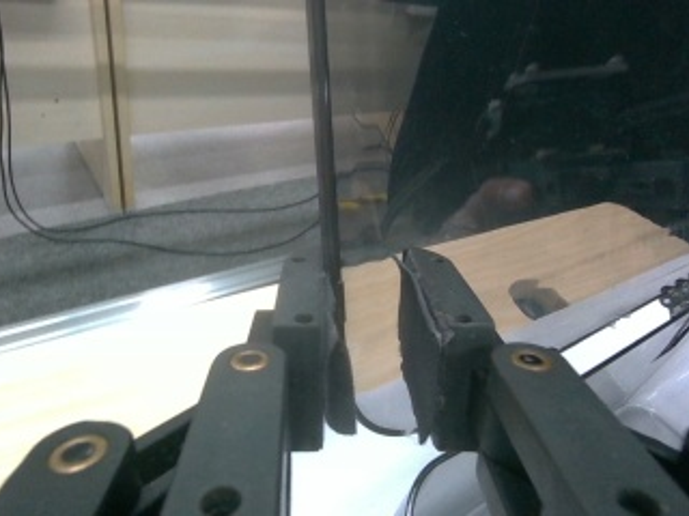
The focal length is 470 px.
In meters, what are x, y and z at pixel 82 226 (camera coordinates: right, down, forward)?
(-0.727, -0.087, 1.256)

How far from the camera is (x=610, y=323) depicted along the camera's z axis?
0.573ft

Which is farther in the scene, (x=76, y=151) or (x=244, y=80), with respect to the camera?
(x=76, y=151)

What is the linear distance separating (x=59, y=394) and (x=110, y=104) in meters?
1.11

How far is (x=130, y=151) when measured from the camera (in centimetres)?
125.0

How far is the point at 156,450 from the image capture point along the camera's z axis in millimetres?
63

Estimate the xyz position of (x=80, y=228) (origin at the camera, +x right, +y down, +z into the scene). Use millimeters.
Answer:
(-729, -80, 1248)

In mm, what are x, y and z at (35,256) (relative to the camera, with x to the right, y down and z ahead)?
(-785, -3, 1139)

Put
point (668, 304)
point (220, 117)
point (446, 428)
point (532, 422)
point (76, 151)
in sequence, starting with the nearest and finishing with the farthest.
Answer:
point (532, 422)
point (446, 428)
point (668, 304)
point (220, 117)
point (76, 151)

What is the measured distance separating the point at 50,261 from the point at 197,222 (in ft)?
1.34

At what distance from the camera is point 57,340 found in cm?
24.4

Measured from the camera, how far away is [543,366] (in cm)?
7.0

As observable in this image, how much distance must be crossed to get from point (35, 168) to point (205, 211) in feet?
1.79

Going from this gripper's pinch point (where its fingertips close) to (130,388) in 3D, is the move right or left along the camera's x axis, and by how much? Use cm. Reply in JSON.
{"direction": "left", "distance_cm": 11.1}

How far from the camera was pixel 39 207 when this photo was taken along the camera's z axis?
127.5cm

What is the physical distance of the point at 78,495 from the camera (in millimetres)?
49

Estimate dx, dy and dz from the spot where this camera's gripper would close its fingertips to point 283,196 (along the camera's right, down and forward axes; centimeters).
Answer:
(-21.7, -21.9, 149.1)

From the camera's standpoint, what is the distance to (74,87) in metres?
1.05

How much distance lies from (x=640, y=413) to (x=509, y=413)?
0.814ft

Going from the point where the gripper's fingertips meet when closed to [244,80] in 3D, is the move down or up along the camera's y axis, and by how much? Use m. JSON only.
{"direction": "up", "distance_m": 0.512}

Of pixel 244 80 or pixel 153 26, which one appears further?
pixel 244 80

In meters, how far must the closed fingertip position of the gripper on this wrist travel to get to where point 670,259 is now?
0.16

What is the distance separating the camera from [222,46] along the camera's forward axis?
1.21 meters

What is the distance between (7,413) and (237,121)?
50.78 inches

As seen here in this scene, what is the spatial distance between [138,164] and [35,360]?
146.5 cm

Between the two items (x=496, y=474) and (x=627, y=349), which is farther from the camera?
(x=627, y=349)

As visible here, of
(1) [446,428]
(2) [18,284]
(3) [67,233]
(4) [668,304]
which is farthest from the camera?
(3) [67,233]
